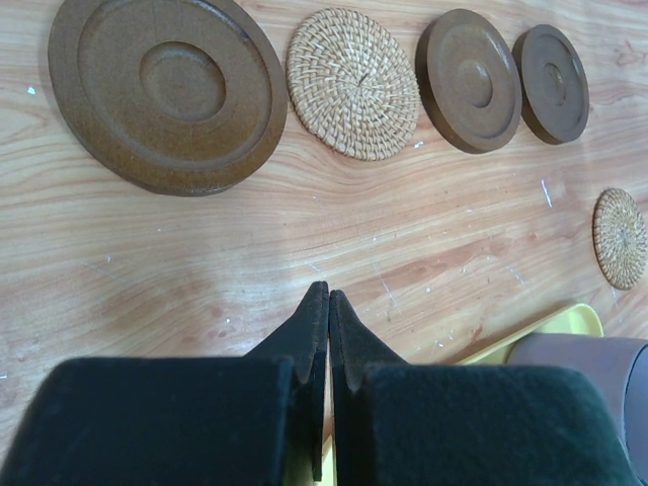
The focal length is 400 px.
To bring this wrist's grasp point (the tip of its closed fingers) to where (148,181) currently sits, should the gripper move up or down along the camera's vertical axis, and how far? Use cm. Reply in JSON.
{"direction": "up", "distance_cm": 4.8}

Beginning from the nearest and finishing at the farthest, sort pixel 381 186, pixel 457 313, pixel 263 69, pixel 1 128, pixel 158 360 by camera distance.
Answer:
1. pixel 158 360
2. pixel 1 128
3. pixel 263 69
4. pixel 381 186
5. pixel 457 313

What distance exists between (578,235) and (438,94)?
0.703 ft

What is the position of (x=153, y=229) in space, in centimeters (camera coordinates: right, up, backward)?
(-8.4, 0.8, -18.8)

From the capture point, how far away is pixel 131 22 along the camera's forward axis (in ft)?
0.596

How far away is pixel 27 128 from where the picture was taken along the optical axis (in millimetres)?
166

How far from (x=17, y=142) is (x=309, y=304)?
0.146 meters

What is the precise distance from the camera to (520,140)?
343mm

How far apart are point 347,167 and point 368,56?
7.6cm

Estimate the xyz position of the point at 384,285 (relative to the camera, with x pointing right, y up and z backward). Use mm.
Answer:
(35, -25, -255)

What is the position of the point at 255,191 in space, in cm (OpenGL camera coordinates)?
(-4.1, 3.0, -21.6)

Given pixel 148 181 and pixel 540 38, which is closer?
pixel 148 181

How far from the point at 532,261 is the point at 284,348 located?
31.1 centimetres

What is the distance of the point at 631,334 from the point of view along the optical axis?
0.417m

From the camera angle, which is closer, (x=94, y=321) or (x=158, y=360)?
(x=158, y=360)

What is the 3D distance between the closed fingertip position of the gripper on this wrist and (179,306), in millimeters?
84

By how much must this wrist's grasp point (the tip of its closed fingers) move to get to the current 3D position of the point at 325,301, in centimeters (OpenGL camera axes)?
(-0.1, 0.1, 2.5)

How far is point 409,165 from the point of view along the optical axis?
0.274 m

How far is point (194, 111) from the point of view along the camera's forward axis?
19.6 centimetres

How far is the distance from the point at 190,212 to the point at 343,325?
4.95 inches

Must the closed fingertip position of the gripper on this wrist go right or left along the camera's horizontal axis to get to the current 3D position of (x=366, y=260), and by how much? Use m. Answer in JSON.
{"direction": "right", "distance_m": 0.023}

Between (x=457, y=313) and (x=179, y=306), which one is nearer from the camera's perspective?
(x=179, y=306)

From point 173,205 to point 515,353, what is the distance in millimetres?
266

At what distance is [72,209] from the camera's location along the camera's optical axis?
0.172 m

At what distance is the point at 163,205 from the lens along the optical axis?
191 mm

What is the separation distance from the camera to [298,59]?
0.231 m

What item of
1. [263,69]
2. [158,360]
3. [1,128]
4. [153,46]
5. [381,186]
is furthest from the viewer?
[381,186]
